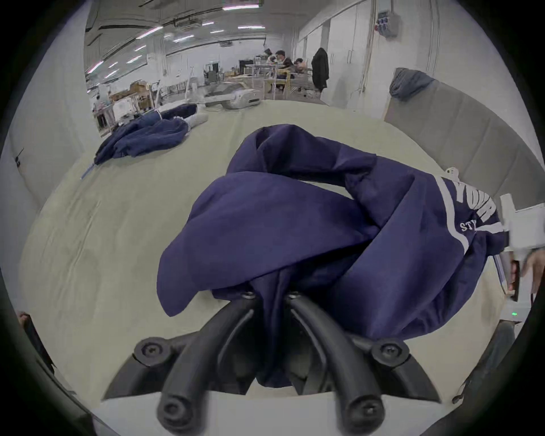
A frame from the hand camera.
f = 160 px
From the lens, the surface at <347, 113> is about 63 centimetres away.
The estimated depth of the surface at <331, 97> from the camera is 261 centimetres.
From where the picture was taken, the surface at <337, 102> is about 239 centimetres away.
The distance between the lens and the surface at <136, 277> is 13 centimetres.
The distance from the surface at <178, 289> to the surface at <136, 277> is 9 centimetres.
